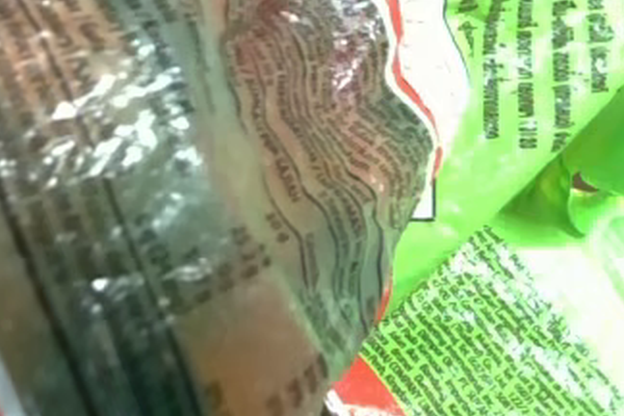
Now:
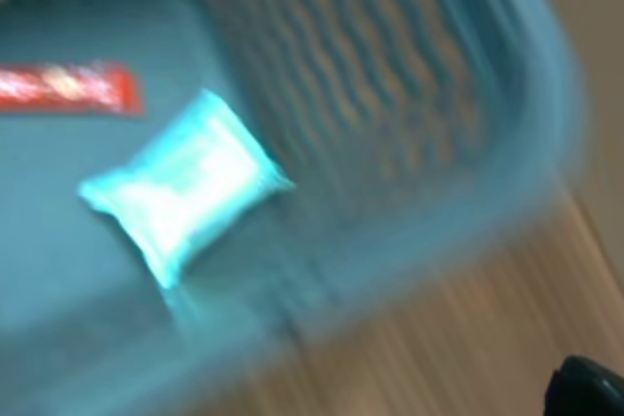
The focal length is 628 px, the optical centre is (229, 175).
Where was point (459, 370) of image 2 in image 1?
out of view
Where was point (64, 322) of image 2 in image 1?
out of view
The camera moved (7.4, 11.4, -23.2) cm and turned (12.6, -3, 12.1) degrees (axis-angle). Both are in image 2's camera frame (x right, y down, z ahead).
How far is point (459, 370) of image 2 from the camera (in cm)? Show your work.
Same point in image 1: out of view, so can't triangulate
Depth by eye ~ 54.3 cm
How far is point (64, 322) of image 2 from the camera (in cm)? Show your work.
Same point in image 1: out of view, so can't triangulate
Depth by eye ~ 41.5 cm
